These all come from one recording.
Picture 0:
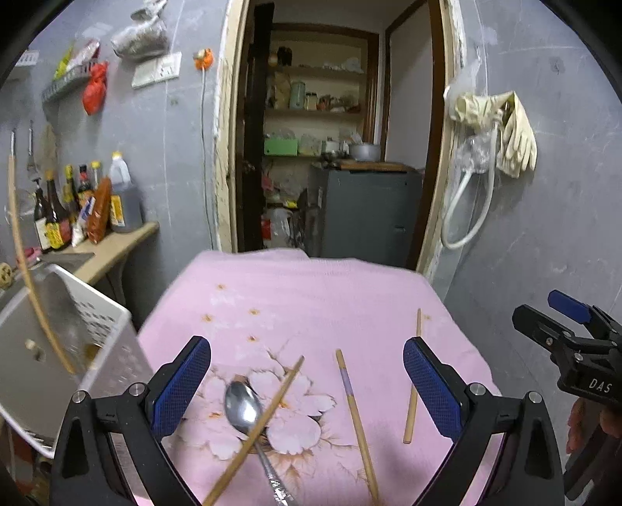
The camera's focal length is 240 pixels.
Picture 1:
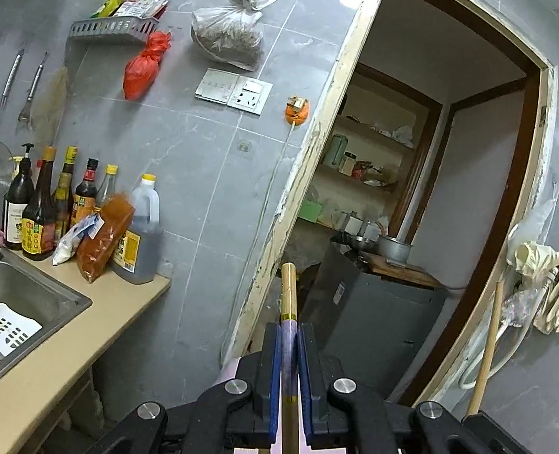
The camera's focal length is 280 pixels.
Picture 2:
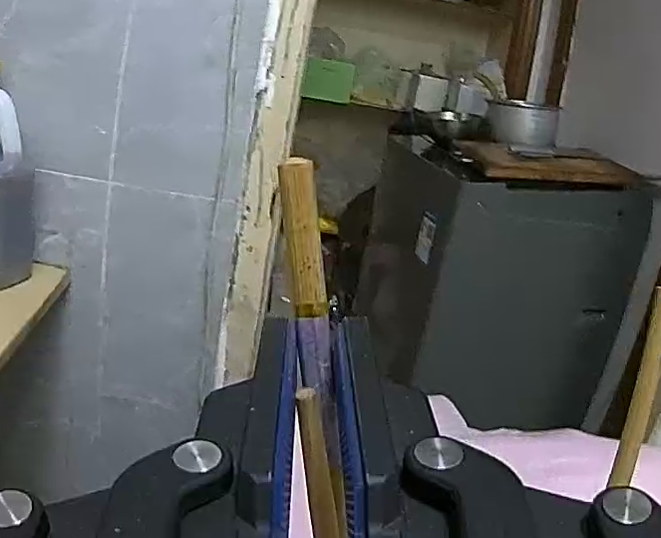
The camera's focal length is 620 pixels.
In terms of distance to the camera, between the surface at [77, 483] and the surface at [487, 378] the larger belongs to the surface at [487, 378].
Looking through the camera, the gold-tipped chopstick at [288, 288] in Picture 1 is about 13.4 cm away.
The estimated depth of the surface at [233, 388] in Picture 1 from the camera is 7.3 cm.
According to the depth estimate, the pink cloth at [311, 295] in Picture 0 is 37.2 cm from the camera.
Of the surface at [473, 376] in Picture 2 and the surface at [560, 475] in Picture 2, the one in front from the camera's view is the surface at [560, 475] in Picture 2.
